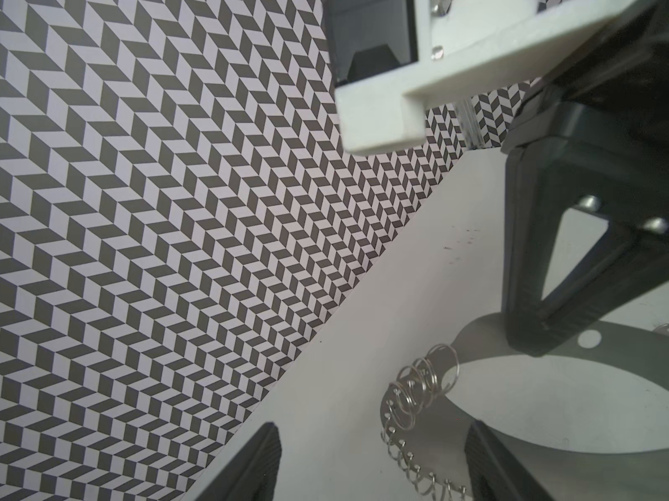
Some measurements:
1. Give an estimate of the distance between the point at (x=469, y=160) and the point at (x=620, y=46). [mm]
662
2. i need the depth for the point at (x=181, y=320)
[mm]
459
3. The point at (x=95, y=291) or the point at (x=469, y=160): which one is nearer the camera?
point at (x=95, y=291)
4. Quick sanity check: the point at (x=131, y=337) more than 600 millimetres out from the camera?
No
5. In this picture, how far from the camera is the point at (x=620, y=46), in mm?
66
